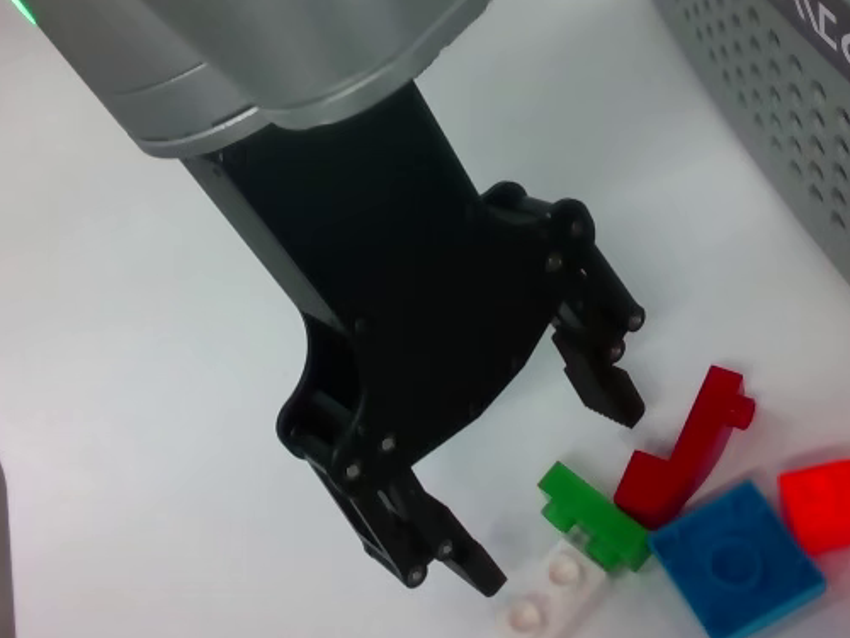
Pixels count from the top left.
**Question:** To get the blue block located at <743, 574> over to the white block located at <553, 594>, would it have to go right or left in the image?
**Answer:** Left.

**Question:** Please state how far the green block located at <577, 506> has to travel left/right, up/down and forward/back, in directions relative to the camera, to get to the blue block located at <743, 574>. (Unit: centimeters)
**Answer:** Right: 3.7 cm, down: 1.2 cm, back: 2.3 cm.

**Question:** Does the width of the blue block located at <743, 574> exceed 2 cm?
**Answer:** Yes.

